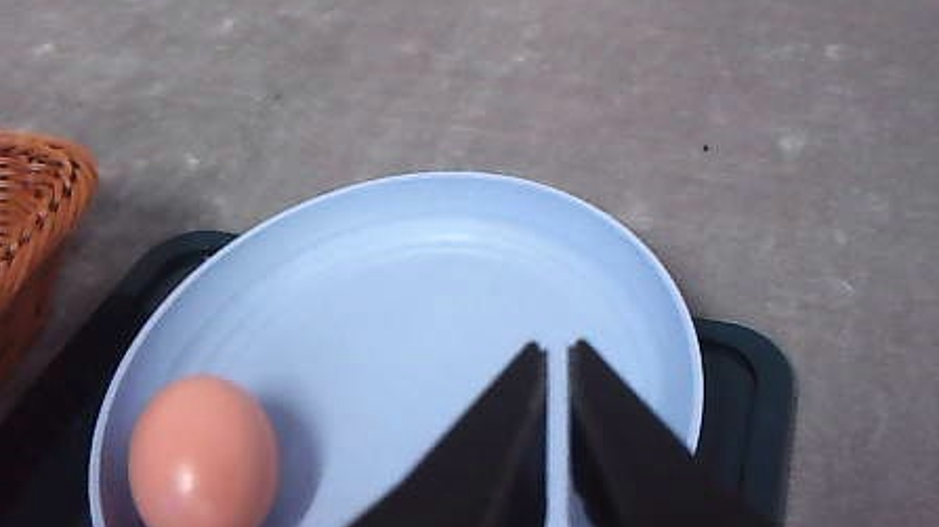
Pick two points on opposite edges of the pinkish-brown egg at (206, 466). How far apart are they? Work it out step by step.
Physical size ≈ 4.3 cm
Opposite edges: (129, 466), (278, 466)
Size in the image = 278 − 129 = 149 px
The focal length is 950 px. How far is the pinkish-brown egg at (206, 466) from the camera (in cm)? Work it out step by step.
Distance from the camera = focal length × physical size / size in the image = 950 × 4.3 / 149 = 27.4 cm
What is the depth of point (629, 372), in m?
0.33
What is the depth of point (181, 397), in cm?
29.8
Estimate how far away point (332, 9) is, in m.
0.57
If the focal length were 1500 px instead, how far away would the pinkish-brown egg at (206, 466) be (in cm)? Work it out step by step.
Distance from the camera = focal length × physical size / size in the image = 1500 × 4.3 / 149 = 43.3 cm
